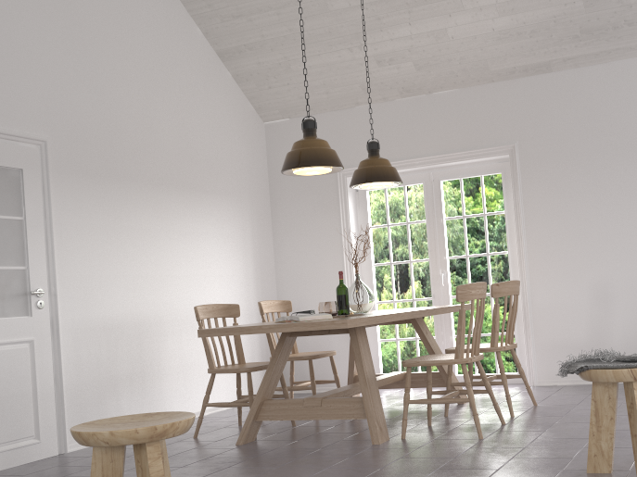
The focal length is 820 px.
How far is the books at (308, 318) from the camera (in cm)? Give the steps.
Opposite edges: (276, 318), (333, 318)
Physical span ≈ 34.7 cm
Span in pixels = 333 - 276 = 57 px
Distance from the camera = focal length · physical span / span in pixels = 820 · 34.7 / 57 = 499.2 cm
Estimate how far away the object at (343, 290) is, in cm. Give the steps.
Opposite edges: (340, 270), (343, 315)
Physical span ≈ 29.8 cm
Span in pixels = √((343 - 340)² + (315 - 270)²) = 45 px
Distance from the camera = focal length · physical span / span in pixels = 820 · 29.8 / 45 = 543.0 cm
